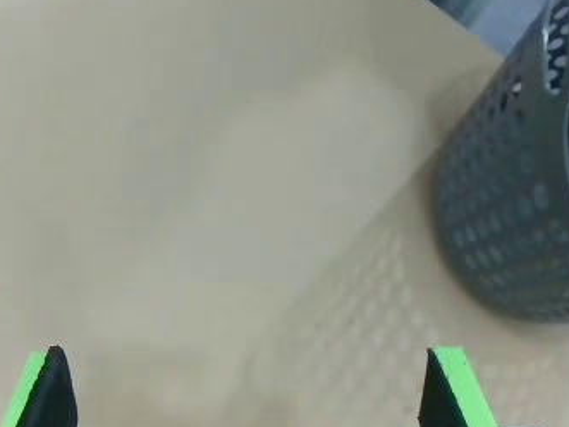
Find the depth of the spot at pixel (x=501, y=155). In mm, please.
372 mm
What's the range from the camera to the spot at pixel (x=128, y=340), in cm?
42.7 cm
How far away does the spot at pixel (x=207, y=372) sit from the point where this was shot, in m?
0.435 m
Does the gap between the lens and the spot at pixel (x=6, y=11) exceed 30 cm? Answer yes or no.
yes
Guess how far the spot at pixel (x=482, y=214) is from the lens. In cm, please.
41.0 cm
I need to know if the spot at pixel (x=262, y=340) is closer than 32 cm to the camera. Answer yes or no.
no
